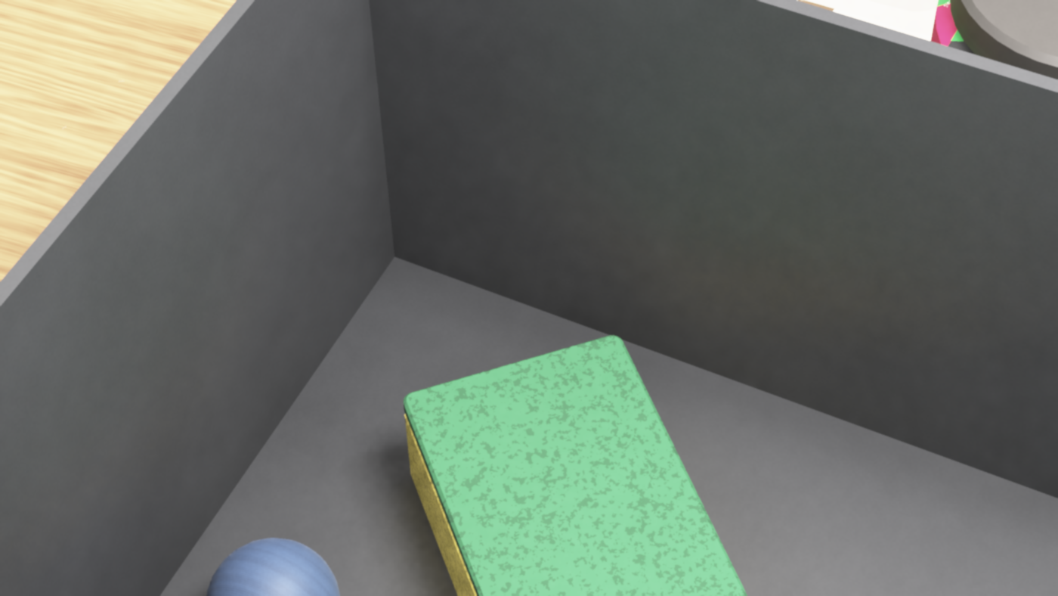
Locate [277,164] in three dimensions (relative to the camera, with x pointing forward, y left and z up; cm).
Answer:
(62.7, 7.4, 4.0)

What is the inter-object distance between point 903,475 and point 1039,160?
14.3 cm

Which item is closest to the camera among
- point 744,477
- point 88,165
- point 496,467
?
point 496,467

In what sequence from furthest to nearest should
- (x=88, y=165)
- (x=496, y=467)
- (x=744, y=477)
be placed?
1. (x=88, y=165)
2. (x=744, y=477)
3. (x=496, y=467)

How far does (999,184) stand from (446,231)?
8.09 inches

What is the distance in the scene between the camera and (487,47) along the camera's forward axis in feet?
2.097

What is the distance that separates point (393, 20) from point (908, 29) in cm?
137.3

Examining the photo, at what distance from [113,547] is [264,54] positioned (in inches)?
5.86

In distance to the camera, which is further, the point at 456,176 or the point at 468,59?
the point at 456,176

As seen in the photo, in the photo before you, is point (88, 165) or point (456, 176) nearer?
point (456, 176)

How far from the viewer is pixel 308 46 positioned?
0.620m

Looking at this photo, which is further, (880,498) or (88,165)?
(88,165)

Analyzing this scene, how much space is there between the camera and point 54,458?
56.1cm

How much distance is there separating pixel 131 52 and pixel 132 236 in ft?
0.883

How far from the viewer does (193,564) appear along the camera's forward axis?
2.166ft

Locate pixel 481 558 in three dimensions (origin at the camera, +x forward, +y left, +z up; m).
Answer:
(0.612, 0.014, -0.075)

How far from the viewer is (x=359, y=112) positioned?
67.0 cm

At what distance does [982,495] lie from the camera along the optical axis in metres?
0.672

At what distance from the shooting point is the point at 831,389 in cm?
68.3

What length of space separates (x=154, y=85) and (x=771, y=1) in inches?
12.08

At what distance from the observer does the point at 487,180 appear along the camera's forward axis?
68.6 centimetres

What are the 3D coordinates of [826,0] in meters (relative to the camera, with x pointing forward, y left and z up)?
(1.983, -0.278, 0.278)

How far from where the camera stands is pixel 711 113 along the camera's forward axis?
61.6 cm
